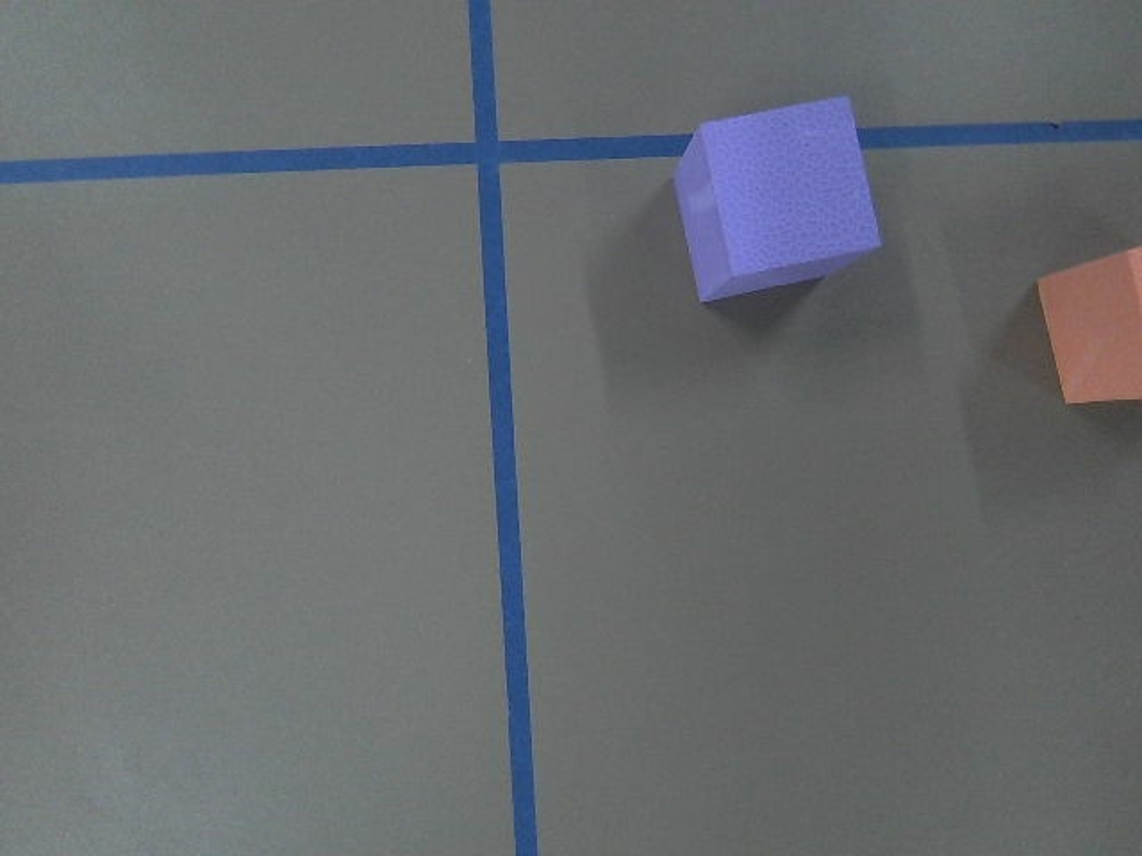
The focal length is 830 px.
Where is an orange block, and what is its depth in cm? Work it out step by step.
Location: (1092, 302)
Opposite edges: (1090, 263), (1090, 400)
Span in the image = 400 - 263 = 137 px
True span ≈ 6.1 cm
Depth = focal length · true span / span in the image = 830 · 6.1 / 137 = 37.0 cm
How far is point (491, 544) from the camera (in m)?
0.373
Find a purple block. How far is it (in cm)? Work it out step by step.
Location: (775, 200)
Opposite edges: (681, 216), (865, 179)
Span in the image = √((865 - 681)² + (216 - 179)²) = 188 px
True span ≈ 7.9 cm
Depth = focal length · true span / span in the image = 830 · 7.9 / 188 = 34.9 cm
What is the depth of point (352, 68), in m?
0.372
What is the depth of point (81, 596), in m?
0.363
